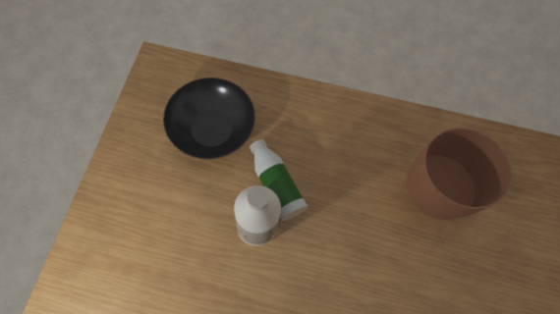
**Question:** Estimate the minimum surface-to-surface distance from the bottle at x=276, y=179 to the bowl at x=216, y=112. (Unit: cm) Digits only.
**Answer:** 1.1

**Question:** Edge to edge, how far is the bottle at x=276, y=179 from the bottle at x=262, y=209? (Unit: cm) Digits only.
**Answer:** 0.5

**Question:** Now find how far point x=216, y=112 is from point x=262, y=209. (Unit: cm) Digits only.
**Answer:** 29.5

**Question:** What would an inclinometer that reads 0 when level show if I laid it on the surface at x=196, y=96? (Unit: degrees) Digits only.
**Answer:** 41

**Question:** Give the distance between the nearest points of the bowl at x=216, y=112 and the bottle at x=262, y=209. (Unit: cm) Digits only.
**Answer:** 9.4

